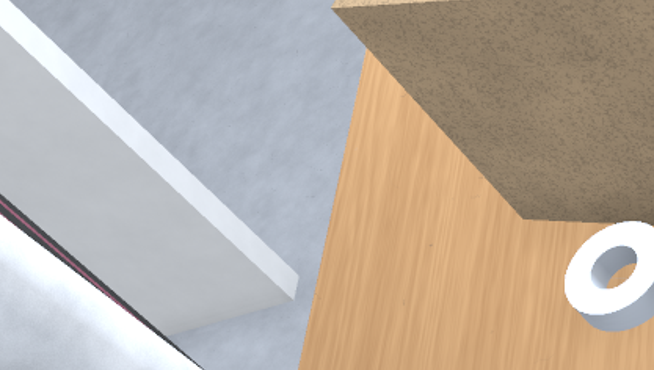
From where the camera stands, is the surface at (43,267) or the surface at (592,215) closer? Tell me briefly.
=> It's the surface at (43,267).
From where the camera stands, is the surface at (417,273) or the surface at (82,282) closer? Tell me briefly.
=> It's the surface at (82,282).
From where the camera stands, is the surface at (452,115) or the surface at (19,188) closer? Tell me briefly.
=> It's the surface at (452,115).
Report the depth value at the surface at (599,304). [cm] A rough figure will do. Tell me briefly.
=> Its depth is about 115cm.
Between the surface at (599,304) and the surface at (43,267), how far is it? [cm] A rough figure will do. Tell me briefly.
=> roughly 39cm
